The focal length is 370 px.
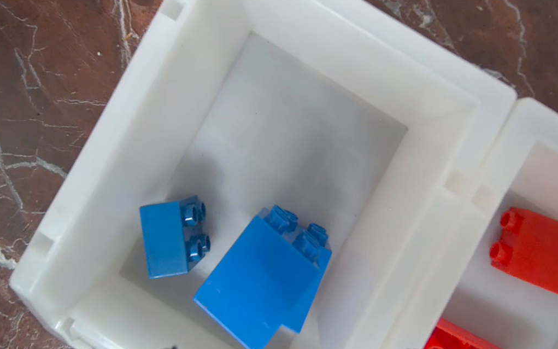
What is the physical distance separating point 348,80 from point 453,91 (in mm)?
67

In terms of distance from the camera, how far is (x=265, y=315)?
141mm

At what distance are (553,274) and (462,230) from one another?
98 mm

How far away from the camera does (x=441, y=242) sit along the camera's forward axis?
123 millimetres

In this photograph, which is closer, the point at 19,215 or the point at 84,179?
the point at 84,179

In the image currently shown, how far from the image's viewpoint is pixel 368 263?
0.15 meters

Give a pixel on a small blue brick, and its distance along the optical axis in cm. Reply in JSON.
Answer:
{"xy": [166, 240], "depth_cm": 17.4}

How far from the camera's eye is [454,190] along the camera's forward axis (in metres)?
0.12

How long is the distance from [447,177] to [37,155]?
213mm

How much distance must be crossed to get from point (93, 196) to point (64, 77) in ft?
0.37

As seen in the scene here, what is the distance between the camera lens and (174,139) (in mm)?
176

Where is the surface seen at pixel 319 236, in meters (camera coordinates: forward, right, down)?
(0.188, 0.021, 0.029)

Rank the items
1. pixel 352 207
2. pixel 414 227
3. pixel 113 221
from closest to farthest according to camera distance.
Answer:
1. pixel 414 227
2. pixel 113 221
3. pixel 352 207

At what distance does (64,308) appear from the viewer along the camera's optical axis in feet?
0.53

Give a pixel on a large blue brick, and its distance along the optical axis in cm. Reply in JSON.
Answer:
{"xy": [263, 280], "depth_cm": 14.1}

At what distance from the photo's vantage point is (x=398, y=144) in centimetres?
19.7

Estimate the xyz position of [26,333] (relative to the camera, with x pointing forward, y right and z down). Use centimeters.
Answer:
(21.5, -14.2, 8.3)

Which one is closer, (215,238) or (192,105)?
(192,105)

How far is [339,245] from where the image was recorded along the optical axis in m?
0.20
